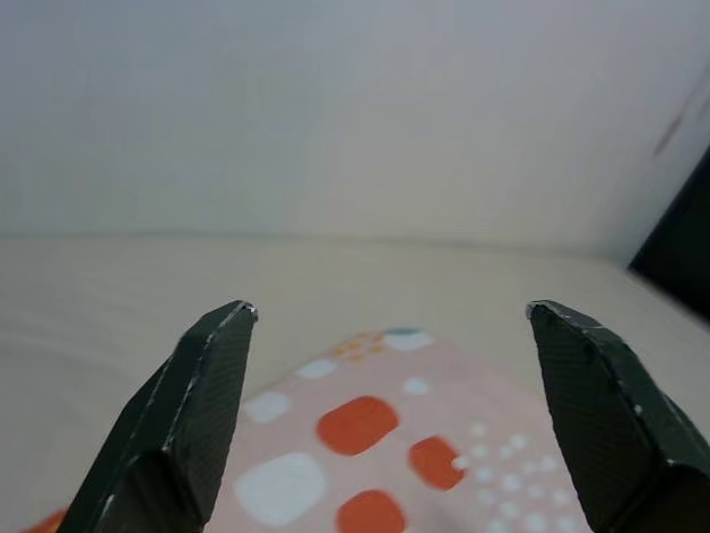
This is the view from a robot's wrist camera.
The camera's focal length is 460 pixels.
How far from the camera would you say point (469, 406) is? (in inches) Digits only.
16.2
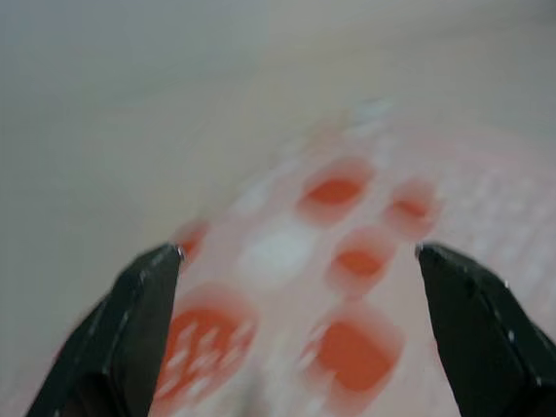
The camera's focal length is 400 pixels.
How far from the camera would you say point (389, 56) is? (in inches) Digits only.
34.5
